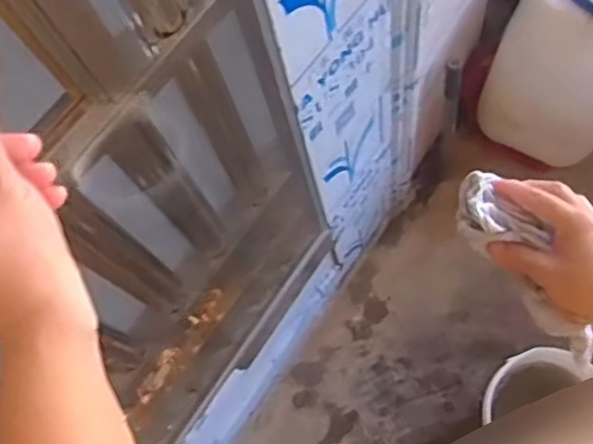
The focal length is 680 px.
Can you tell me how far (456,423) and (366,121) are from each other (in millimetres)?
660

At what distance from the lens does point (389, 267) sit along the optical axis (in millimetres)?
1398

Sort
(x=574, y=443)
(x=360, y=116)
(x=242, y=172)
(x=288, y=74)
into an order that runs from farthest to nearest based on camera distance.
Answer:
(x=574, y=443) > (x=360, y=116) > (x=242, y=172) > (x=288, y=74)

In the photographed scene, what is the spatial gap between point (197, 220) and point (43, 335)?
1.292ft

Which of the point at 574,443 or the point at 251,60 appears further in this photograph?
the point at 574,443

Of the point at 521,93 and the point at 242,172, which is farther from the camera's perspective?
the point at 521,93

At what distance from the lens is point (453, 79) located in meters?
1.158

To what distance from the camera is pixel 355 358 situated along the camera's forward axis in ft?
4.415

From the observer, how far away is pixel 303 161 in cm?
83.4

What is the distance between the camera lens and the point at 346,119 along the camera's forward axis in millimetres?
863

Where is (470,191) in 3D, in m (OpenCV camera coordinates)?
(0.145, -0.025, 0.556)

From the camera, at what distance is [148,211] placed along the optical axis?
62.3 centimetres

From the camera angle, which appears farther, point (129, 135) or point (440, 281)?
point (440, 281)

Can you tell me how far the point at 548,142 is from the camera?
133.9cm

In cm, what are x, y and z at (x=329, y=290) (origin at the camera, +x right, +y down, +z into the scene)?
(6.3, 12.7, 128.5)

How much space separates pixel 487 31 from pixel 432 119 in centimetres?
39.2

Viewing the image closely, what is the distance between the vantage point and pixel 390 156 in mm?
1129

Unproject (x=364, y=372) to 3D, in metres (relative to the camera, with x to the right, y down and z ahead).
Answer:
(0.133, 0.292, 1.335)

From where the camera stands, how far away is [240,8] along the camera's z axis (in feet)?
1.717

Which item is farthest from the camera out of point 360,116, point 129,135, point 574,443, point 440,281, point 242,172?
point 440,281

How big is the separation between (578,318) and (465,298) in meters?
0.884

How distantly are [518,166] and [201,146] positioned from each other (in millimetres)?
1002

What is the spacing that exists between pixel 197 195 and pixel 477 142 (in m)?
0.952
